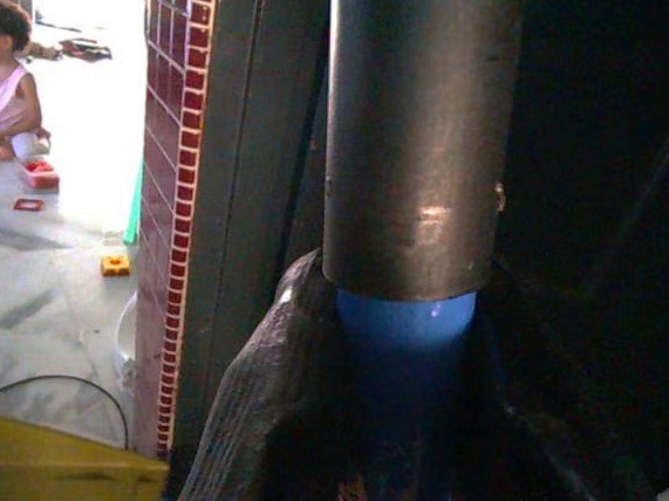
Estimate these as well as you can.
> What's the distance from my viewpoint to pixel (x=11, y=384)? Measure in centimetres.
100.9 cm
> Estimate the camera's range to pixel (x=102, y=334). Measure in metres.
1.179 m
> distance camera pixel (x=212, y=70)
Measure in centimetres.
41.9 cm
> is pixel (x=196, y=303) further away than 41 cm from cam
Yes
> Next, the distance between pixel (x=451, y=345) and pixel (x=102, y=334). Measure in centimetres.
127.3 cm
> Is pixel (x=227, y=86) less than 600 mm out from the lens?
Yes
